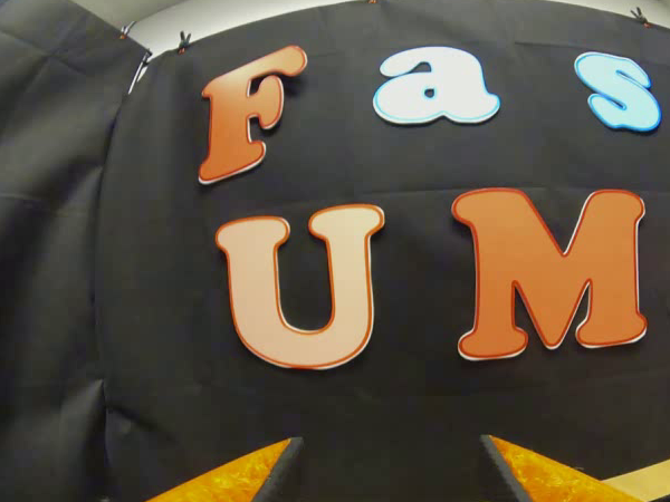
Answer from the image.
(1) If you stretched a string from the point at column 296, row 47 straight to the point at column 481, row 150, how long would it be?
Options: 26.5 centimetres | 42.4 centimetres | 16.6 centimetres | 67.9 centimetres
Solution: 42.4 centimetres
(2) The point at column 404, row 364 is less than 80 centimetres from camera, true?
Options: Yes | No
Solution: Yes
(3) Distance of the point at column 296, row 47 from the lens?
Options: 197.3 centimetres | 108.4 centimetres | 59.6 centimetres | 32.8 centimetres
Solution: 59.6 centimetres
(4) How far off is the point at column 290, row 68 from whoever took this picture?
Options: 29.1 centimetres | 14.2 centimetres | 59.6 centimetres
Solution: 59.6 centimetres
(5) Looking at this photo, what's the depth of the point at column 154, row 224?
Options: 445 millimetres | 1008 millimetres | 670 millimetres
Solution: 670 millimetres
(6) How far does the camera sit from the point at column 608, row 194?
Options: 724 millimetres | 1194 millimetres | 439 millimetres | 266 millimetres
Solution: 439 millimetres
